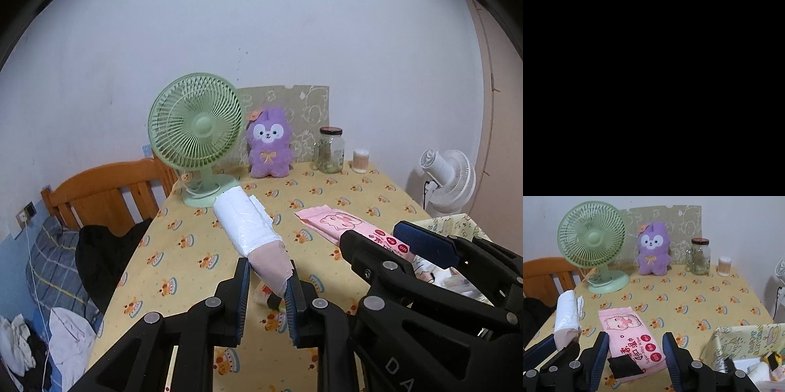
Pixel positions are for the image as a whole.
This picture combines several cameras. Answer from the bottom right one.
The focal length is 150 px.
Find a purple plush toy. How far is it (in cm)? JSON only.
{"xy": [654, 250], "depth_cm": 55.8}
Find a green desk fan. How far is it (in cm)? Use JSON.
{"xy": [593, 240], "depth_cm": 39.2}
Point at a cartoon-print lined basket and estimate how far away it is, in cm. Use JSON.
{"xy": [756, 335], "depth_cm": 18.4}
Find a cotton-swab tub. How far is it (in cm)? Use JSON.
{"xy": [724, 266], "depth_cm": 51.0}
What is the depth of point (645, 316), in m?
0.40
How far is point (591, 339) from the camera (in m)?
0.35
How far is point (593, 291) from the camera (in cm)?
55.4
